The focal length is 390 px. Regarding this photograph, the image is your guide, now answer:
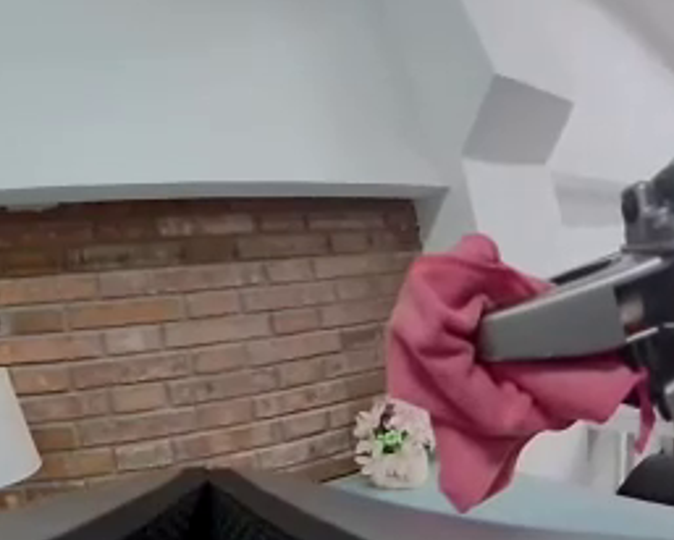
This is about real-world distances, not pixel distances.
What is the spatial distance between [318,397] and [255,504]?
2.847 ft

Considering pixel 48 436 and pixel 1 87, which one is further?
pixel 48 436

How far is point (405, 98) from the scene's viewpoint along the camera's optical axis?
41.68 inches

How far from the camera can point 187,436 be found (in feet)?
2.416

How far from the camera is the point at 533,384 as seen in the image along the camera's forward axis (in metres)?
0.205

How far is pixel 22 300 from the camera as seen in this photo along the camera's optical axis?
0.589m

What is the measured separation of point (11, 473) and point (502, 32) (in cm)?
143.2

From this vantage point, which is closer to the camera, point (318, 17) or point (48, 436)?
point (48, 436)

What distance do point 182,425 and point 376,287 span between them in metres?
0.591

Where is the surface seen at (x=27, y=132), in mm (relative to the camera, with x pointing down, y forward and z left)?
(-257, 528, 523)

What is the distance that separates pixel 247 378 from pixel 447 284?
70.4 cm

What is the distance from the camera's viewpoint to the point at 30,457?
1.475 feet

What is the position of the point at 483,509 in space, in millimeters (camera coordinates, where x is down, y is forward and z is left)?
(423, 689, -291)

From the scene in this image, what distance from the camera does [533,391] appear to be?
0.206m

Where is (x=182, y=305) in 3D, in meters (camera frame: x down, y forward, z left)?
(0.075, 0.773, 0.314)

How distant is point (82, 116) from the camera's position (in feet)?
1.932

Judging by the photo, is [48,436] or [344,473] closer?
[48,436]

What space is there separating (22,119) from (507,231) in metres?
1.172

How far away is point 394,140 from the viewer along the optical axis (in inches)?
39.40

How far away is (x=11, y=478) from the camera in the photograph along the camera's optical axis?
393mm

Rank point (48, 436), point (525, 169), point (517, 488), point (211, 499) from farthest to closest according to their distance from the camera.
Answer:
point (525, 169)
point (517, 488)
point (48, 436)
point (211, 499)

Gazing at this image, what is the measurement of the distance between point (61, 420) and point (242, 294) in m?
0.466

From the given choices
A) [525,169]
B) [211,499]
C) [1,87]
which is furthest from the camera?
[525,169]
